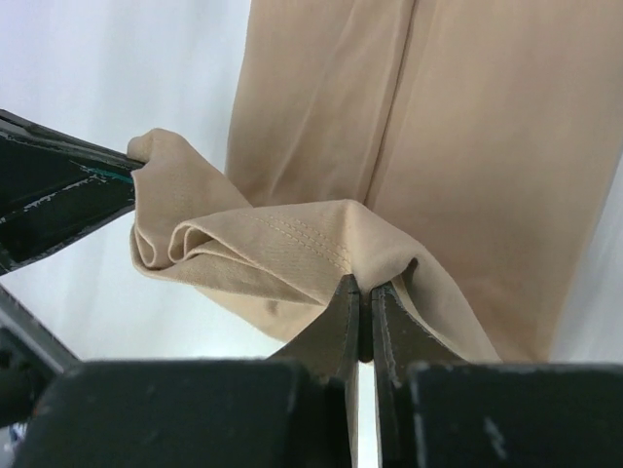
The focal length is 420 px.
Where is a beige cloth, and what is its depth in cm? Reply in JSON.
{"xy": [441, 111], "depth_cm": 23.4}
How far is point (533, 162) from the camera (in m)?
0.211
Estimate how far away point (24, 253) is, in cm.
19.4
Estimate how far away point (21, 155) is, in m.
0.185
